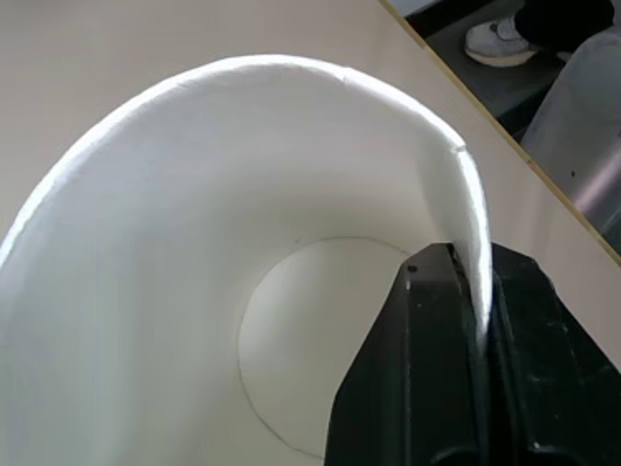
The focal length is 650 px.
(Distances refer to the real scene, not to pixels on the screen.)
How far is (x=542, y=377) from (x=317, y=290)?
87 mm

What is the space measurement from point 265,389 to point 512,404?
90mm

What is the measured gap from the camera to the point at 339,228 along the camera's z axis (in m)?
0.140

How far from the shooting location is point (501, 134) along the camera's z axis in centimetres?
30.0

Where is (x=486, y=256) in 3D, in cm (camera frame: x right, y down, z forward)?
(2.0, 0.3, 7.3)

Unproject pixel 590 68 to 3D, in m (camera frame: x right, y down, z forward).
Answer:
(0.170, -0.100, 0.378)

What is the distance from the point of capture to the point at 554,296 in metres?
0.071

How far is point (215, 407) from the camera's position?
0.138 metres

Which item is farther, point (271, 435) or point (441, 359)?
point (271, 435)

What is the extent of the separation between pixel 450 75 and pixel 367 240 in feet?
0.668

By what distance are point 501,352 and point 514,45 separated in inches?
44.23

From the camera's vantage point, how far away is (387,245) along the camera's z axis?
0.141m

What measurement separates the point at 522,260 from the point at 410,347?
21mm

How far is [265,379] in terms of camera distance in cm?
14.5

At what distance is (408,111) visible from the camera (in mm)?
75

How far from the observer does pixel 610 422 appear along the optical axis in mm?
59

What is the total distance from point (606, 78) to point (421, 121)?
13.66 inches

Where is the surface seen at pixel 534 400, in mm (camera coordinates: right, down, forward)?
(21, 16, 61)

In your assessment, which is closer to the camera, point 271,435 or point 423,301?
point 423,301

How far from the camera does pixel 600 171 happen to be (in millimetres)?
396
